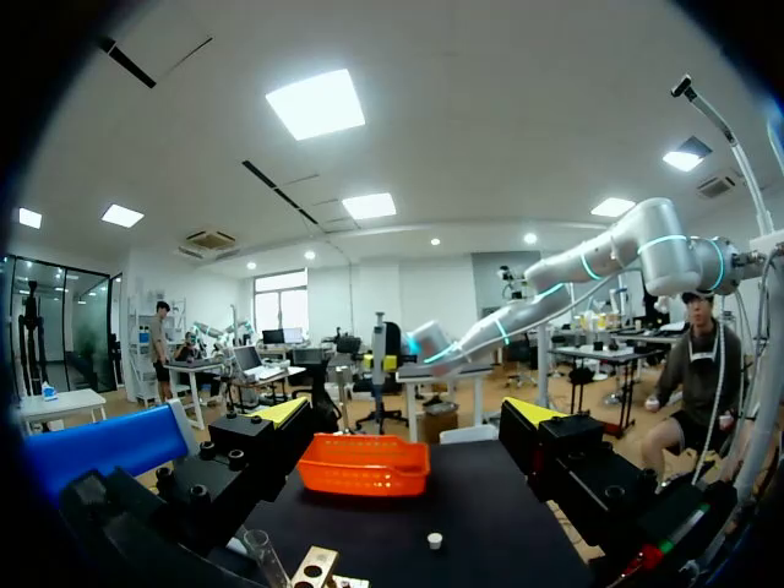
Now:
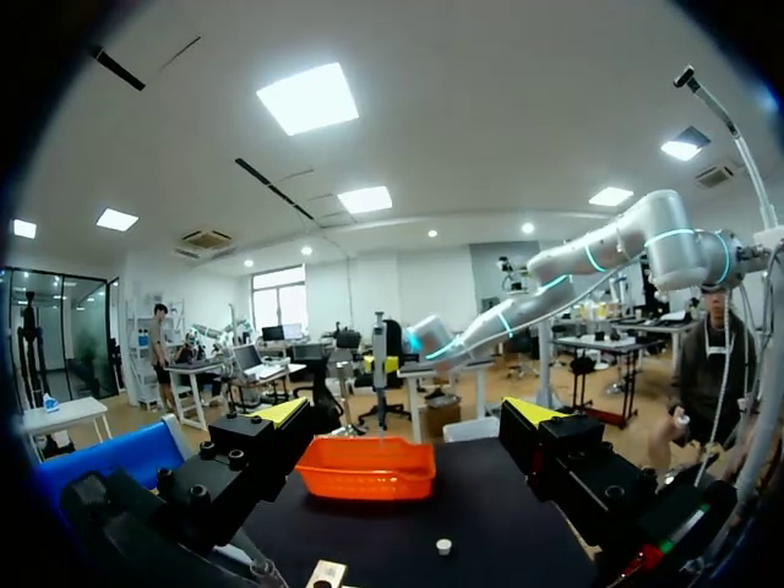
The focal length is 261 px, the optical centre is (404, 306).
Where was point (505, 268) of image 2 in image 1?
[505, 277]
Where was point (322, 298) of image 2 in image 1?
[324, 303]
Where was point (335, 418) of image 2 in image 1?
[332, 421]
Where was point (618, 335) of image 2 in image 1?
[616, 345]
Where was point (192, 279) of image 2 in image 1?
[195, 279]
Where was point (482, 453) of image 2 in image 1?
[478, 454]
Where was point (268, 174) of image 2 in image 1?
[275, 177]
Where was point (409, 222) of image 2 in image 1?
[413, 229]
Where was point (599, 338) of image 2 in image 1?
[598, 348]
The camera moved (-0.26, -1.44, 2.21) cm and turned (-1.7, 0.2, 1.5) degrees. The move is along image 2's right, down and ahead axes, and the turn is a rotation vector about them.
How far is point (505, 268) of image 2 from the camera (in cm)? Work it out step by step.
Match in image 1: (505, 277)
Lens distortion: small
Corrected for the turn = (505, 277) rotated by (1.7, -0.2, -1.5) degrees = (503, 267)
Shift in x = 503 - 505 = -2 px, too small to triangulate
Estimated depth ≈ 221.7 cm
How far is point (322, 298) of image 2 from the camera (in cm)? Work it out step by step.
Match in image 1: (324, 303)
Lens distortion: small
Corrected for the turn = (324, 303) rotated by (1.7, -0.2, -1.5) degrees = (323, 297)
Shift in x = 323 - 322 = 1 px, too small to triangulate
Estimated depth ≈ 525.1 cm
